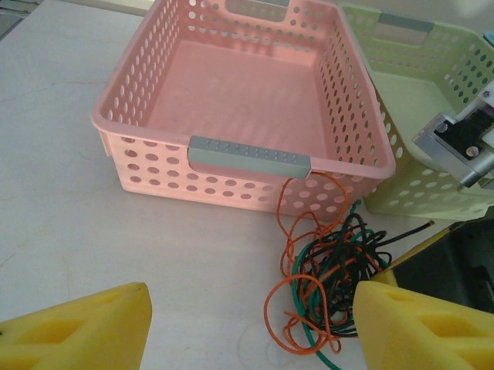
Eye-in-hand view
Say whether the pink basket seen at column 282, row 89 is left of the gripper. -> No
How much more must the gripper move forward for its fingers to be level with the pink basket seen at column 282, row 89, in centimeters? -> Roughly 33cm
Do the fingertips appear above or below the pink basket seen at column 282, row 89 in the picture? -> Below
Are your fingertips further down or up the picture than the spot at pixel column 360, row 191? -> Down
